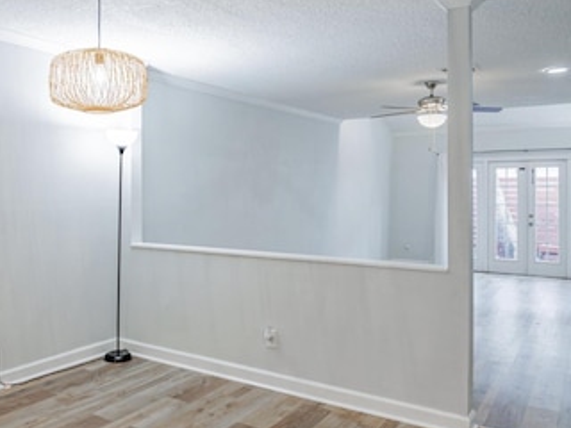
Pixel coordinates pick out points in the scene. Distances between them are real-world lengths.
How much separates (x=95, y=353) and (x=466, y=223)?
9.60ft

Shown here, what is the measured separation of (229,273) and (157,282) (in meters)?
0.70

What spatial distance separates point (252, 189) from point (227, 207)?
590mm

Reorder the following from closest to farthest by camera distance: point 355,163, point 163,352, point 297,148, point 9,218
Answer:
point 9,218 < point 163,352 < point 297,148 < point 355,163

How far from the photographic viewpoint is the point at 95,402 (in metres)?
3.51

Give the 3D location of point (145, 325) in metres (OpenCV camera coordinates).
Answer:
(-1.15, 0.90, 4.49)

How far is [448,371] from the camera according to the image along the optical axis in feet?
11.1

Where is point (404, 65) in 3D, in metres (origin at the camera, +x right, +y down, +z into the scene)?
(1.02, -1.32, 5.02)

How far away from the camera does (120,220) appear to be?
14.8 feet

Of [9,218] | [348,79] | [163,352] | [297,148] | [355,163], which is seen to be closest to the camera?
[9,218]

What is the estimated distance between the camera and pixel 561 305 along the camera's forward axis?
7499mm

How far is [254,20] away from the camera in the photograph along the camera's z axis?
3.50 metres

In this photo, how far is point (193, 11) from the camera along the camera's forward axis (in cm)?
326

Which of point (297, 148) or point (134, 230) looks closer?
point (134, 230)

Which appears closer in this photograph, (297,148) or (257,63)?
(257,63)

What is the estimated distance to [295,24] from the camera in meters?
3.63

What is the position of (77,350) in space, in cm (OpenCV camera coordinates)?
(-161, 105, 420)

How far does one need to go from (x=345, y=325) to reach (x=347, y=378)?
1.10 feet

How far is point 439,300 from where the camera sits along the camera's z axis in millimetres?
3356

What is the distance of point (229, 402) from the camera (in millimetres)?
3654

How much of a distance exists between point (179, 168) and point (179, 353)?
1833 millimetres

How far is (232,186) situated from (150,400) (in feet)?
9.79

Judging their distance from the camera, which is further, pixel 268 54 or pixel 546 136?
pixel 546 136
